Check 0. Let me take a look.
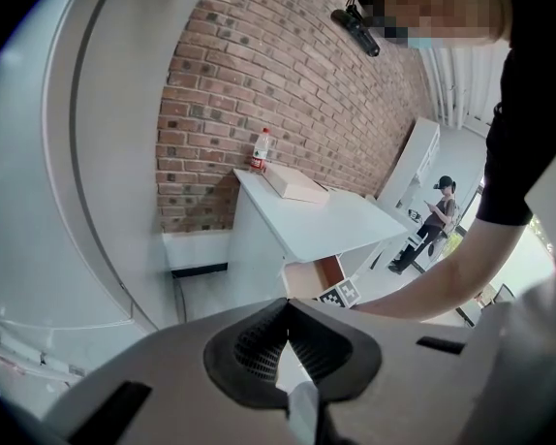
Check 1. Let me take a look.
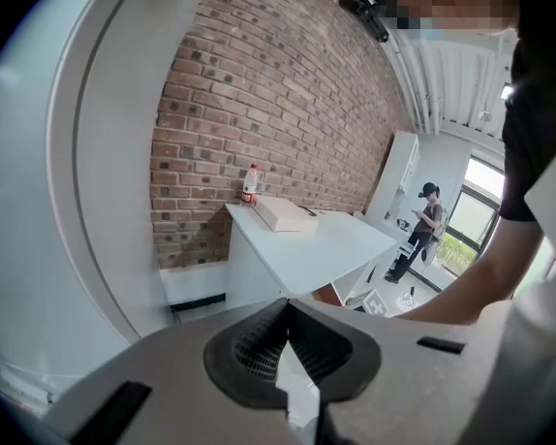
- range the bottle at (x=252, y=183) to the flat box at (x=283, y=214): 9 inches
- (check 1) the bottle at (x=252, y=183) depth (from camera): 28 inches
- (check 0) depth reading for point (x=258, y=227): 20 inches
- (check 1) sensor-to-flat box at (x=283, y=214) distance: 25 inches
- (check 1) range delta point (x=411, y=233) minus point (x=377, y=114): 21 inches
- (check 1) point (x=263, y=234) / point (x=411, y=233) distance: 89 inches
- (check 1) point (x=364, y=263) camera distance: 23 inches
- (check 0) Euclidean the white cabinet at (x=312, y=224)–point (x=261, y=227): 7 inches
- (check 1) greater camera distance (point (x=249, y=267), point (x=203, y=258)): point (x=203, y=258)
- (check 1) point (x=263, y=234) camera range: 22 inches
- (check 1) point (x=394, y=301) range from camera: 57 inches
